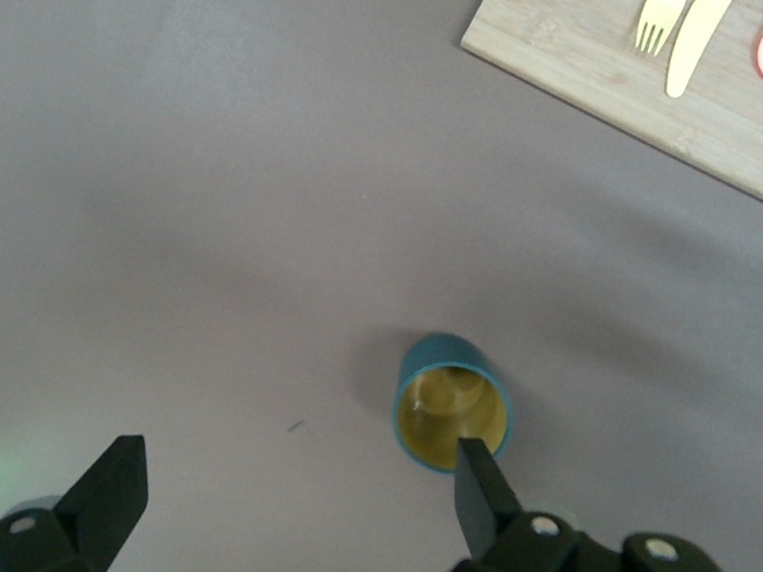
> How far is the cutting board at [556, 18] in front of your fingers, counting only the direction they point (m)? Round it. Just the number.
0.26
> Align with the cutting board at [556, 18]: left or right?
right
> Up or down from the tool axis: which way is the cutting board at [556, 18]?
up
